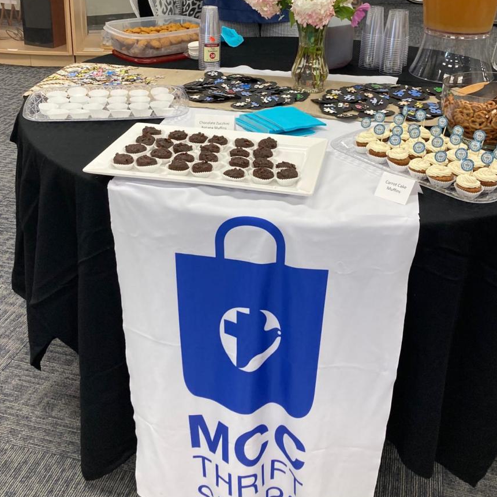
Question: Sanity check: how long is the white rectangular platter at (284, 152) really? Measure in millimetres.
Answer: Approximately 476 millimetres.

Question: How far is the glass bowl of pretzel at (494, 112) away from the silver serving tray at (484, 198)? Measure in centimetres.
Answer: Approximately 25.1 centimetres.

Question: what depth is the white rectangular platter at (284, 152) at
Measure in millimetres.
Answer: Approximately 1818 millimetres.

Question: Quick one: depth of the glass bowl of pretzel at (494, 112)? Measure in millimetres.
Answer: Approximately 1827 millimetres.

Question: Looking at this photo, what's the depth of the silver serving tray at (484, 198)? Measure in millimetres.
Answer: Approximately 1663 millimetres.

